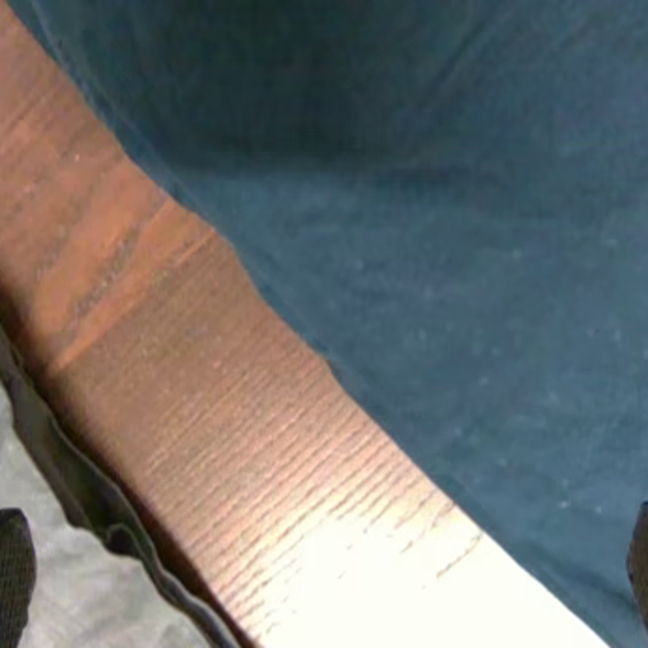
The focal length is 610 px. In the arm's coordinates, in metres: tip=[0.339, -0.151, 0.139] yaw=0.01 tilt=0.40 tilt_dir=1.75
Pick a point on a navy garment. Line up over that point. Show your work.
Navy garment: pixel (566, 205)
Going straight down, the gripper lands at: (353, 407)
Gap right in the picture ≈ 0.078 m
Gap up in the picture ≈ 0.078 m
Picture right, in the arm's axes = (cos(yaw), sin(yaw)) = (cos(0.01), sin(0.01)) = (1.000, 0.010)
Picture up, in the arm's axes = (-sin(yaw), cos(yaw)) = (-0.010, 1.000)
Move = gap right * picture right + gap up * picture up = 0.078 * (1.000, 0.010) + 0.078 * (-0.010, 1.000) = (0.077, 0.079) m
Target = tip + move = (0.339, -0.151) + (0.077, 0.079) = (0.416, -0.072) m
Distance to move = sqrt(0.077^2 + 0.079^2) = 0.110 m
Already lined up (within 0.02 m)? 0.110 >= 0.02, so no
